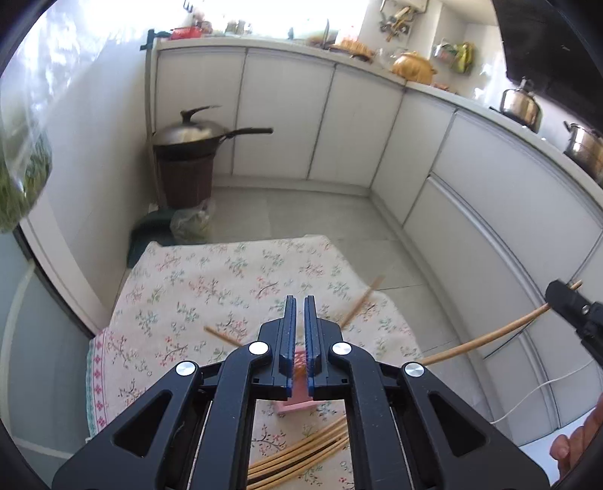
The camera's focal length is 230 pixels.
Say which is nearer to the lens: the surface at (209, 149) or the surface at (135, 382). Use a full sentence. Between the surface at (209, 149) and the surface at (135, 382), the one closer to the camera is the surface at (135, 382).
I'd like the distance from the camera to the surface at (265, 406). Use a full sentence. The surface at (265, 406) appears at a camera distance of 0.286 m.
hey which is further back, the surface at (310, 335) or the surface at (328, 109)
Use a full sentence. Depth comparison of the surface at (310, 335) and the surface at (328, 109): the farther is the surface at (328, 109).
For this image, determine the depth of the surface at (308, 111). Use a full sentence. The surface at (308, 111) is at a depth of 0.960 m.
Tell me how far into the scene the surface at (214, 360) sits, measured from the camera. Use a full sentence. The picture puts the surface at (214, 360) at a depth of 0.320 m.
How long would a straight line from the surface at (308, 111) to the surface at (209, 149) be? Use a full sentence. The segment joining the surface at (308, 111) and the surface at (209, 149) has a length of 0.509 m.
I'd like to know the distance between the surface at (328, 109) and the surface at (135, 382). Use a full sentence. A straight line from the surface at (328, 109) to the surface at (135, 382) would be 1.192 m long.
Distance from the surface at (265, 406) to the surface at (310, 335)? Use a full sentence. The surface at (310, 335) and the surface at (265, 406) are 0.287 m apart.
